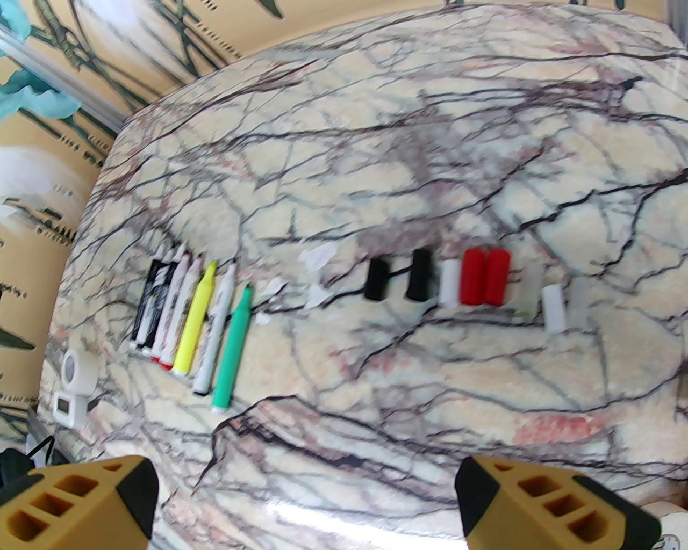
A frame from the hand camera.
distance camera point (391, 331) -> ~260 mm
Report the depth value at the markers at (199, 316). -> ~349 mm
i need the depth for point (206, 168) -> ~445 mm
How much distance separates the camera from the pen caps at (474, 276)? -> ~228 mm
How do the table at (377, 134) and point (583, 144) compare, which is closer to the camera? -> point (583, 144)
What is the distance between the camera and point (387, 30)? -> ~378 mm
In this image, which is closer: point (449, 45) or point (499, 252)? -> point (499, 252)
